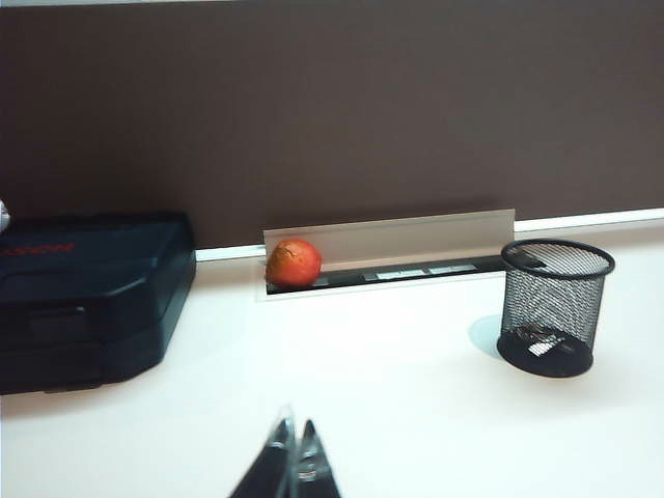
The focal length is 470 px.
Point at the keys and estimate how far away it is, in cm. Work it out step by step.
Pixel: (538, 338)
Endpoints: (537, 356), (548, 332)
Span in pixels = sqrt((548 - 537)**2 + (356 - 332)**2) = 26 px
Actual span ~ 2.4 cm
Distance from the camera = focal length * actual span / span in pixels = 470 * 2.4 / 26 = 43.4 cm
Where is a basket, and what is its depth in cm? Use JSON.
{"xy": [552, 305], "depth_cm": 39.4}
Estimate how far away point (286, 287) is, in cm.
60.4
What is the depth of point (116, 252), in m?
0.50
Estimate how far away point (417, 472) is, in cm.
32.2
